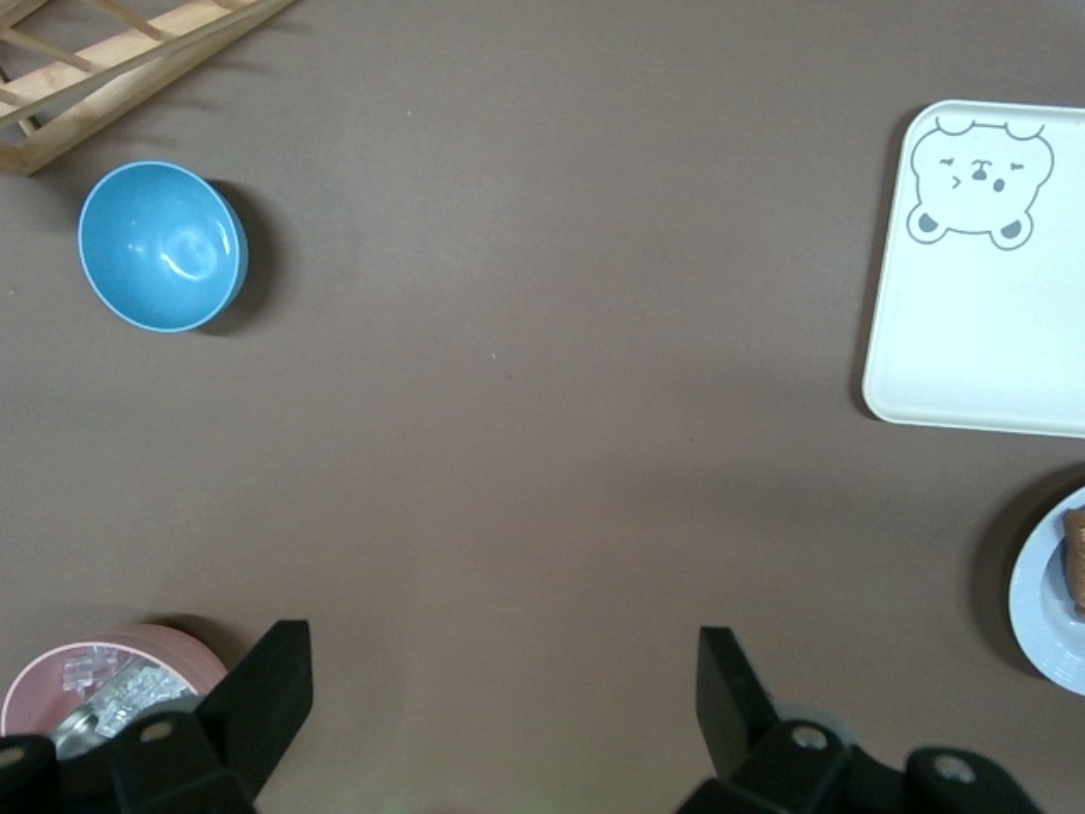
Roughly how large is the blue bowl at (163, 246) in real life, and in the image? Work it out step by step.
Actual size ≈ 12.9 cm
Opposite edges: (105, 301), (214, 192)
Apparent size = √((214 − 105)² + (301 − 192)²) = 154 px
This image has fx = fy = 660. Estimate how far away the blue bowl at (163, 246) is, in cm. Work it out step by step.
Distance = focal length × actual size ÷ apparent size = 660 × 12.9 ÷ 154 = 55.3 cm
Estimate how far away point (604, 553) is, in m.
0.62
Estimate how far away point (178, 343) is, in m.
0.60
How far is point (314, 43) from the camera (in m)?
0.55
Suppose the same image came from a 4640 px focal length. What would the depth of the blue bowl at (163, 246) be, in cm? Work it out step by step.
Distance = focal length × actual size ÷ apparent size = 4640 × 12.9 ÷ 154 = 388.7 cm
